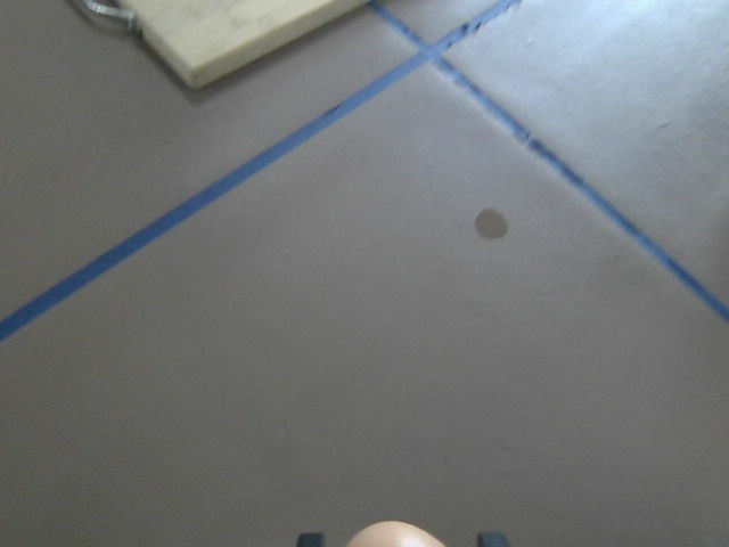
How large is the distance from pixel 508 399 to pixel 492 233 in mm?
110

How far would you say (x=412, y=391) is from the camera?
0.973ft

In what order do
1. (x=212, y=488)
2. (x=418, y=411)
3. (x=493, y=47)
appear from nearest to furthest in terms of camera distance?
1. (x=212, y=488)
2. (x=418, y=411)
3. (x=493, y=47)

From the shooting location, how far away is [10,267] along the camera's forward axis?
290 mm

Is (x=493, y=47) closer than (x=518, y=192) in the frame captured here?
No

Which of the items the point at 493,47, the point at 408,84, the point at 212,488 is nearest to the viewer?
the point at 212,488

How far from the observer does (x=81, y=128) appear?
33.4 centimetres

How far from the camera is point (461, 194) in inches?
14.25

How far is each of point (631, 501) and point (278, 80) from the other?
34.7 centimetres

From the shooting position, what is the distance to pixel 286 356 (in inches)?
11.57

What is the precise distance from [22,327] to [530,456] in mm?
280

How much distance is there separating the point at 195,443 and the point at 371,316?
117 mm

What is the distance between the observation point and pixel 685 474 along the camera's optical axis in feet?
0.985

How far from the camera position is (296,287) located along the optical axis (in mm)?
313

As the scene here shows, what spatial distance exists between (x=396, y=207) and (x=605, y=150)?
0.177 m

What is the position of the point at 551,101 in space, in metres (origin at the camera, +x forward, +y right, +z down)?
(0.415, 0.146, -0.137)

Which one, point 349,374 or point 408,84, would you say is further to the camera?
point 408,84

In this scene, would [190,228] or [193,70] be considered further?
[193,70]

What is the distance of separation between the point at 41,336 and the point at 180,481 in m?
0.106

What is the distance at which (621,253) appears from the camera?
1.186 ft

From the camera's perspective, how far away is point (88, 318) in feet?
0.935

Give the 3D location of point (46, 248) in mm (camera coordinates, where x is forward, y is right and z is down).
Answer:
(298, -180, -16)

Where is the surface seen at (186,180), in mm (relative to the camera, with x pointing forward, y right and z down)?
(331, -112, -60)
